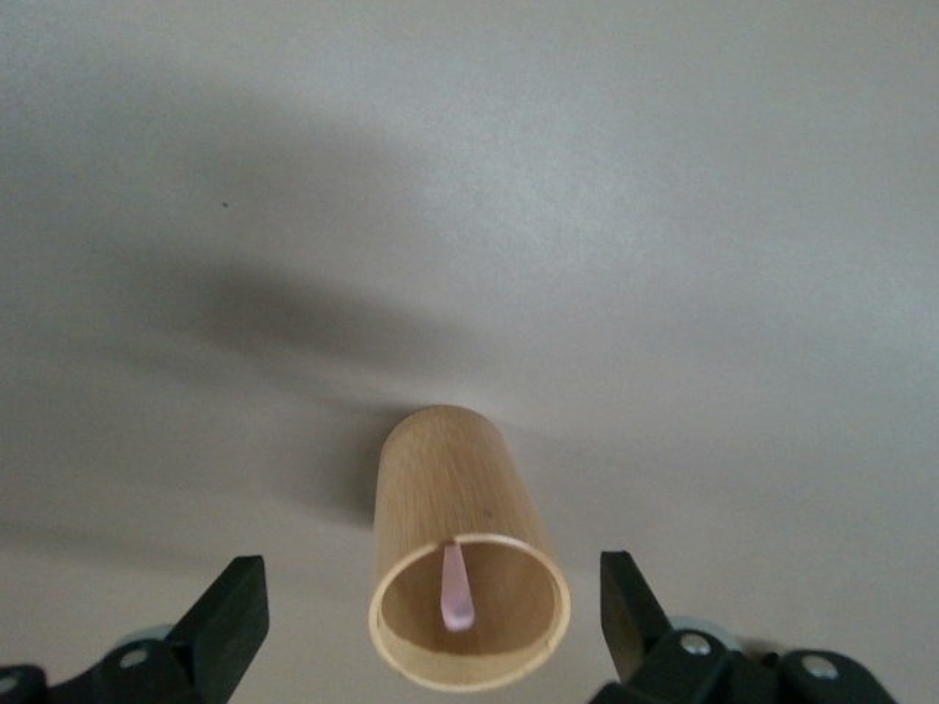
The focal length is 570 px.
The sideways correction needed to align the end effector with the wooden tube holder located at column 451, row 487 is 0.2 cm right.
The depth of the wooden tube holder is 24.9 cm.
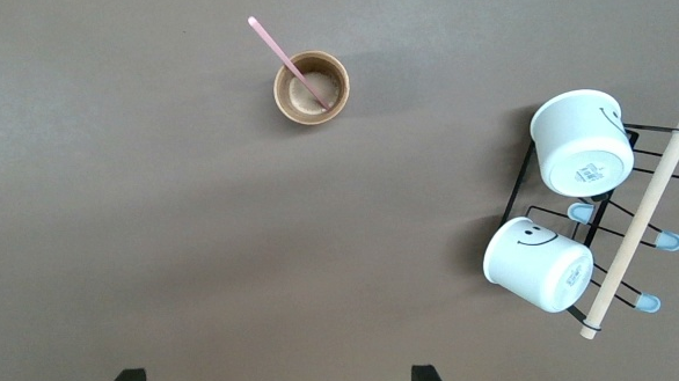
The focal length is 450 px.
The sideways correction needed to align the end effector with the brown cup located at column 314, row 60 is 1.8 cm right.
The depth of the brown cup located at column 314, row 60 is 50.4 cm.
